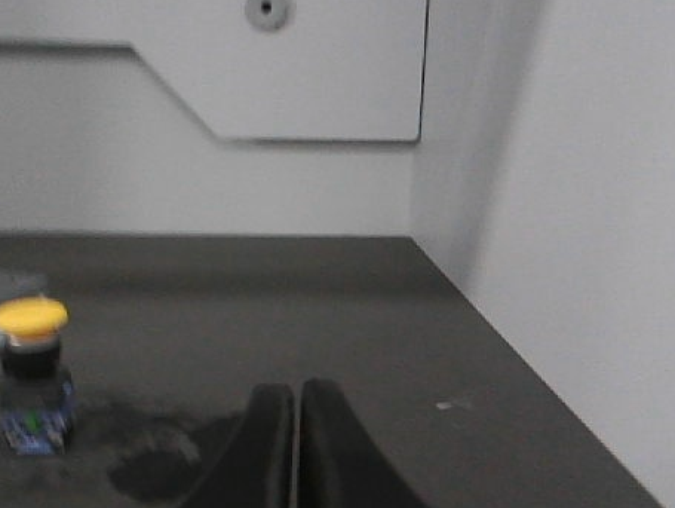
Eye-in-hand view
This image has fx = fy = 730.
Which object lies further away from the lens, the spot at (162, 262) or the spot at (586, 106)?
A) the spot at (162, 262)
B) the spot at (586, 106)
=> A)
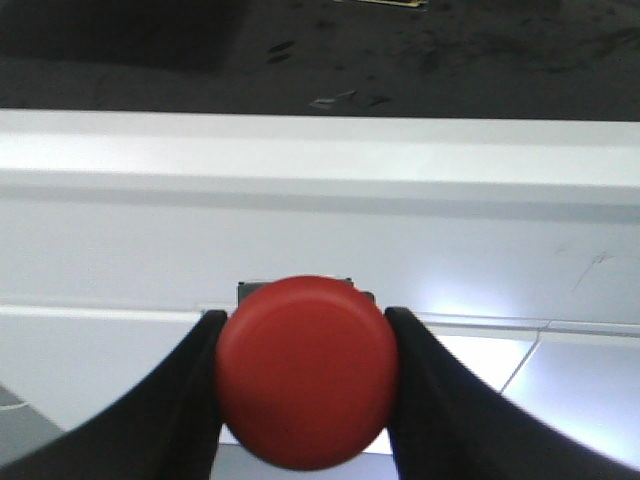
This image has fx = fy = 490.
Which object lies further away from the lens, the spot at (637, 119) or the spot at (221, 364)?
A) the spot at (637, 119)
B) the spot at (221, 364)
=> A)
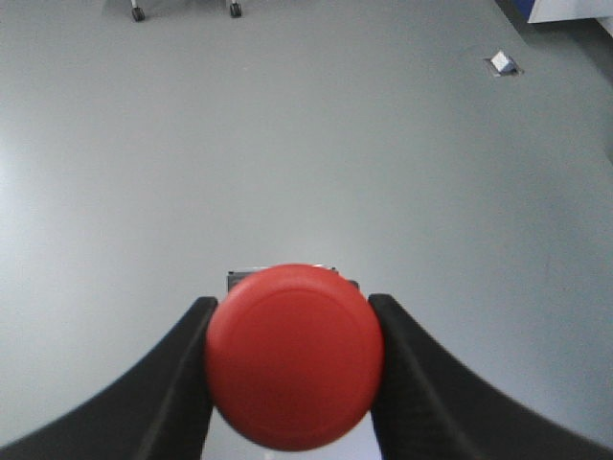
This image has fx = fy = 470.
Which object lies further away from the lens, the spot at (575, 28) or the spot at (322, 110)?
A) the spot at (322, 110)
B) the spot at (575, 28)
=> B)
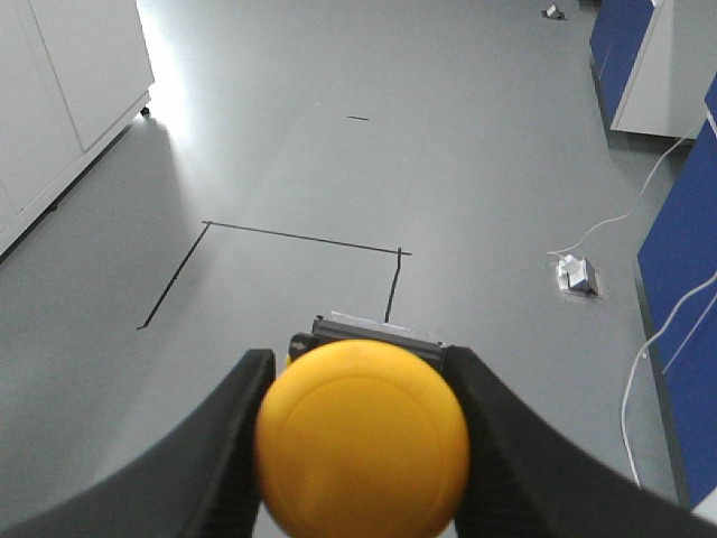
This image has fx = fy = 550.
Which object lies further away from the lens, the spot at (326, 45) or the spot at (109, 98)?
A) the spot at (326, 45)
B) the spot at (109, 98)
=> A)
